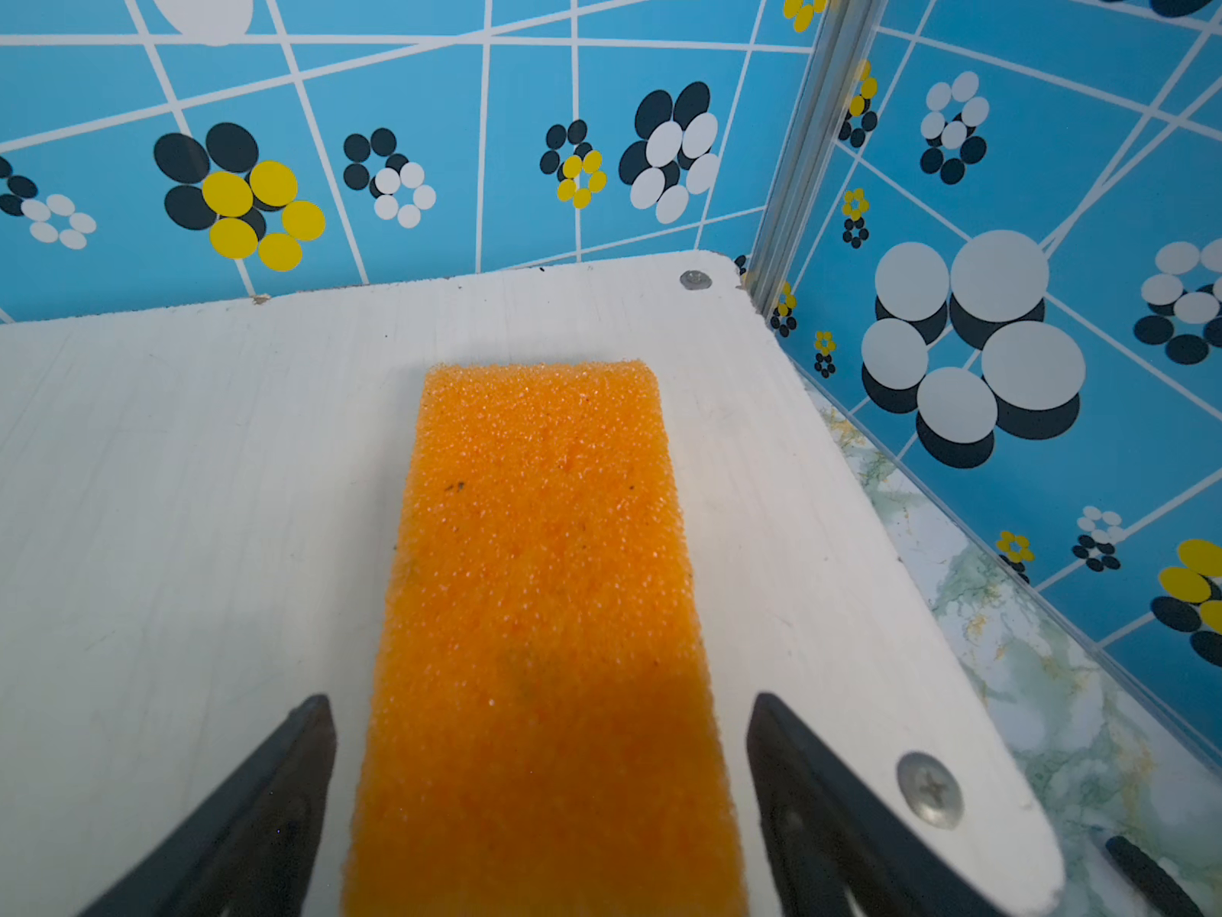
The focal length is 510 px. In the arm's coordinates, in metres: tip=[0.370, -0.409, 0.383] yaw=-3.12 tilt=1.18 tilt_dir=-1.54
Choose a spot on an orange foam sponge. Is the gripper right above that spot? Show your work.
Orange foam sponge: at (543, 791)
Going straight down, the gripper lands at: (533, 729)
Error right in the image ≈ 0.002 m
Error up in the image ≈ -0.009 m
Image right, in the arm's axes = (cos(yaw), sin(yaw)) = (cos(-3.12), sin(-3.12)) = (-1.000, -0.022)
Image up, in the arm's axes = (-sin(yaw), cos(yaw)) = (0.022, -1.000)
Move = error right · image right + error up · image up = 0.002 · (-1.000, -0.022) + (-0.009) · (0.022, -1.000) = (-0.002, 0.009) m
Goal = tip + move = (0.370, -0.409) + (-0.002, 0.009) = (0.368, -0.400) m
Length of the move = √((-0.002)² + 0.009²) = 0.009 m
Lined up (within 0.02 m)? 0.009 < 0.02, so yes
